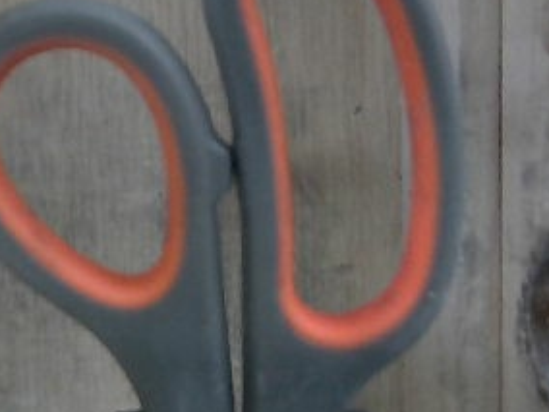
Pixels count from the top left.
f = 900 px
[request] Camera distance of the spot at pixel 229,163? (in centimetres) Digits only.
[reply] 14.2
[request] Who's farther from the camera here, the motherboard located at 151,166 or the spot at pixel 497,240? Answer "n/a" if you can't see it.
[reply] n/a
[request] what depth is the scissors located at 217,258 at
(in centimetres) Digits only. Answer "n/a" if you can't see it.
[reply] 14.2
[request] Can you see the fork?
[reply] no
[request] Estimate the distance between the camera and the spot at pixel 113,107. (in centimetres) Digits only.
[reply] 21.8
